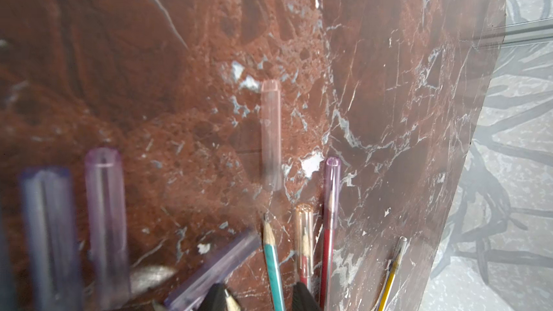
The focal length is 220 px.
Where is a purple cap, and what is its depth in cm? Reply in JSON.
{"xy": [104, 168], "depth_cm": 6.6}
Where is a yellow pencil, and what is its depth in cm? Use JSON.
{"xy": [402, 242], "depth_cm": 28.8}
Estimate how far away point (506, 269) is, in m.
0.478
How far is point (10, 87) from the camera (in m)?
0.052
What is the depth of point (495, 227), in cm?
50.0
